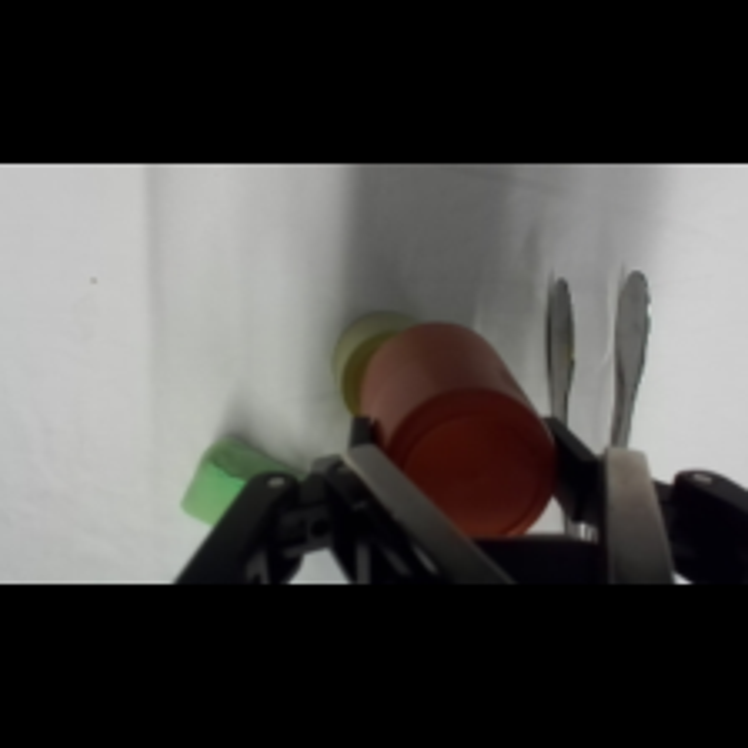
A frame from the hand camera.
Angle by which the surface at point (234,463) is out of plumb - 4°
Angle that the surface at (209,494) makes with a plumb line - 49°
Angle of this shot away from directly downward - 8°
